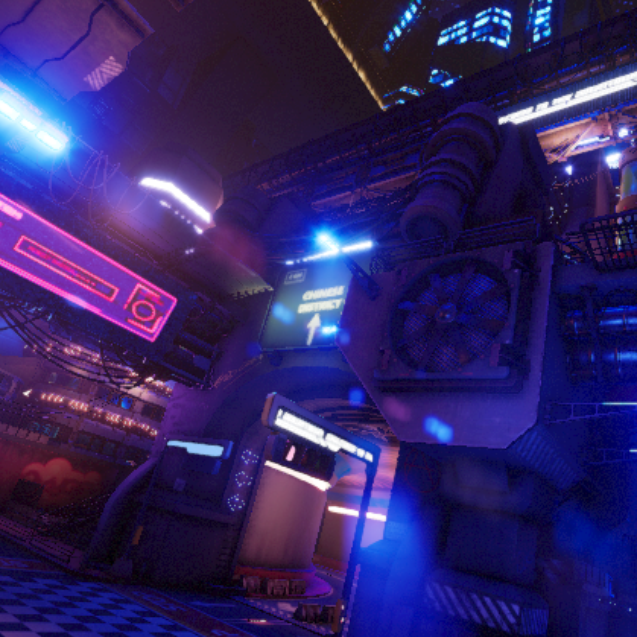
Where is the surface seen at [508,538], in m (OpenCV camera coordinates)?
(5.59, 6.49, 13.38)

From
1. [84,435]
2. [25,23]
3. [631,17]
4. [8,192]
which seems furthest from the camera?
[84,435]

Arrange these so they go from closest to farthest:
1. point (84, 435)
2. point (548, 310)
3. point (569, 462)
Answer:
point (548, 310), point (569, 462), point (84, 435)

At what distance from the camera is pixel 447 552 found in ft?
46.8

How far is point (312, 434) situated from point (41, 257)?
53.3 ft

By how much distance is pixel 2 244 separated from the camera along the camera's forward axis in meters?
21.8

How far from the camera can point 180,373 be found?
28.1 meters

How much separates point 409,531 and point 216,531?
1498 cm

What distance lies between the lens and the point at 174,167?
57.7 meters

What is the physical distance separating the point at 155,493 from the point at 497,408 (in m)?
22.1

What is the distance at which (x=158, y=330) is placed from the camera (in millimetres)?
26815

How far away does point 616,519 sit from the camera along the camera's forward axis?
21.0m

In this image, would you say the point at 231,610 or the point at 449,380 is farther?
the point at 231,610

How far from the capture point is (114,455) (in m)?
48.2

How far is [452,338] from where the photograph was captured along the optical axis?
13.6 m

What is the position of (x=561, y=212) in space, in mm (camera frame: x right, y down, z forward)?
(29004, -12405, 57331)

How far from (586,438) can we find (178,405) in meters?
23.5

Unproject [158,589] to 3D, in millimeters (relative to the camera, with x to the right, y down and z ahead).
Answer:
(-7936, 13609, 23732)

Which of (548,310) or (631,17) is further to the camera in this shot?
(631,17)

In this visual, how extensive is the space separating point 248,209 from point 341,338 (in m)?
19.6

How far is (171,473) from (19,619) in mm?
13823

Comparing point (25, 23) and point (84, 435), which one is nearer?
point (25, 23)

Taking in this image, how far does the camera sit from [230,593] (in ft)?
85.4
